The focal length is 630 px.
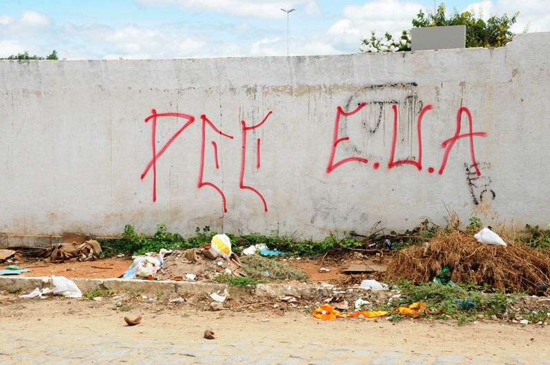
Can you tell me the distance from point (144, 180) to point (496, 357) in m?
5.84

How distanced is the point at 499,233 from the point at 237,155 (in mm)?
3554

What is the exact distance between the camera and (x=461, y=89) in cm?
805

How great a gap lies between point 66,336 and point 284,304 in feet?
6.60

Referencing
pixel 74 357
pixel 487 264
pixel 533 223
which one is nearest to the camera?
pixel 74 357

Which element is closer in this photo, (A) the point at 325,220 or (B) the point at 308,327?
(B) the point at 308,327

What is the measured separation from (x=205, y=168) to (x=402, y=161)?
270 cm

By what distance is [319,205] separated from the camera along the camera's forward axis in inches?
334

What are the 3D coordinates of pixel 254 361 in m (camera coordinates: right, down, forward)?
(-0.14, 1.23, 4.28)

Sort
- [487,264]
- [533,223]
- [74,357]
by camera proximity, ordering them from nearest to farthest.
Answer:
[74,357] → [487,264] → [533,223]

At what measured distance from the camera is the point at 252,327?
534cm

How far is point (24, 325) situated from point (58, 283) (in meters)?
1.13

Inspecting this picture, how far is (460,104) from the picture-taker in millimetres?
8062

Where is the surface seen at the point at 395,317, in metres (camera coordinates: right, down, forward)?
(1.04, 1.16, 5.37)

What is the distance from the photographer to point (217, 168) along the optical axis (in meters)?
8.72

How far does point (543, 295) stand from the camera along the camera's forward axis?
5.87 metres

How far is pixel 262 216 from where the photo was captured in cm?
864

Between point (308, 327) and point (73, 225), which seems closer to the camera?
point (308, 327)

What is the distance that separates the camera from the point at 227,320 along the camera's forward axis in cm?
560

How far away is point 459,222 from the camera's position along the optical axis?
7.99 metres

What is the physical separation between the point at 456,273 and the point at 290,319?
1774 mm

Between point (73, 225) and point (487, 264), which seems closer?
point (487, 264)

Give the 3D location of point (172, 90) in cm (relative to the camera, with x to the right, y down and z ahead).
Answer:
(-143, -128, 872)
